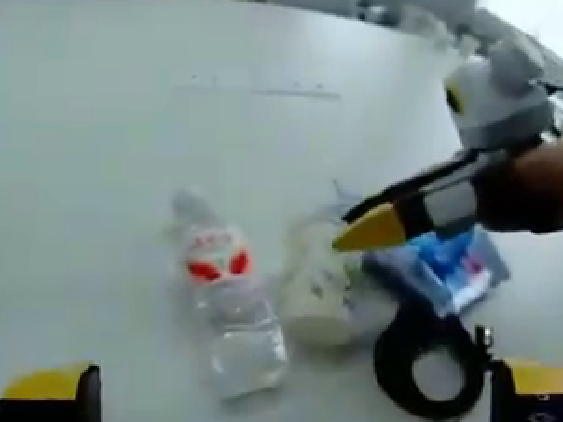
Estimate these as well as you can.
**I'd like to know the width of the small white bottle near x=250, y=361.**
4.6 cm

**Give me the range from the camera to the small white bottle near x=250, y=361.**
25.5 cm

